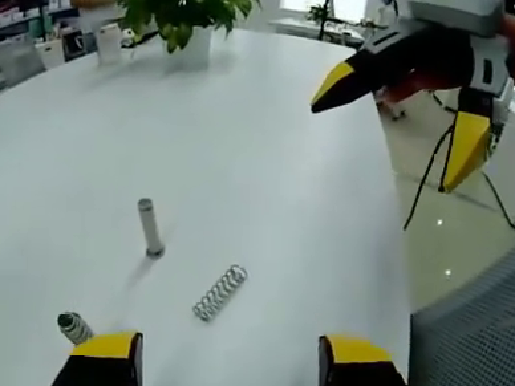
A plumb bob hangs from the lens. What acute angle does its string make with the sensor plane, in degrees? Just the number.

38

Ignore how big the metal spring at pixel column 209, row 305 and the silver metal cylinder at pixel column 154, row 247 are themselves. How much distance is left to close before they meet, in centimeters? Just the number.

6

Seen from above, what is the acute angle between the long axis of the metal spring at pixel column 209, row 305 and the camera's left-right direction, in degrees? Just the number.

57

